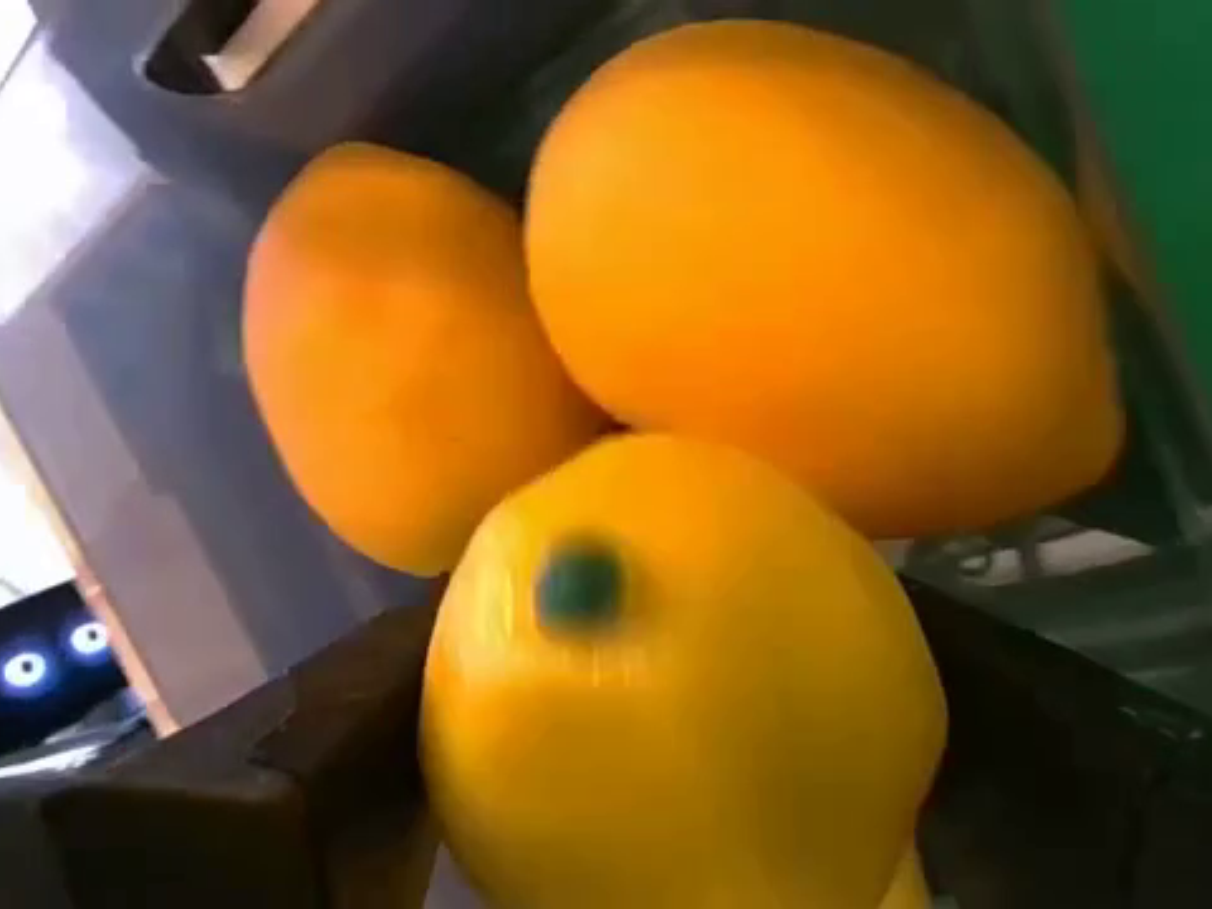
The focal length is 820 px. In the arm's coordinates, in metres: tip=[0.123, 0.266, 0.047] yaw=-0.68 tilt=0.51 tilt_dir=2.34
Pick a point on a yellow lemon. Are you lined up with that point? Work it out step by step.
Yellow lemon: at (680, 672)
Where the gripper would land: (673, 604)
Offset right in the picture: about 0.018 m
Offset up in the picture: about 0.014 m, ignoring height (the point only appears below the landing spot because of the viewpoint)
Picture right, in the arm's axes = (cos(yaw), sin(yaw)) = (cos(-0.68), sin(-0.68)) = (0.778, -0.629)
Picture up, in the arm's axes = (-sin(yaw), cos(yaw)) = (0.629, 0.778)
Move = offset right * picture right + offset up * picture up = 0.018 * (0.778, -0.629) + 0.014 * (0.629, 0.778) = (0.023, 0.000) m
Goal = tip + move = (0.123, 0.266) + (0.023, 0.000) = (0.146, 0.266) m
Distance to move = sqrt(0.023^2 + 0.000^2) = 0.023 m
Lined up (within 0.02 m)? 0.023 >= 0.02, so no
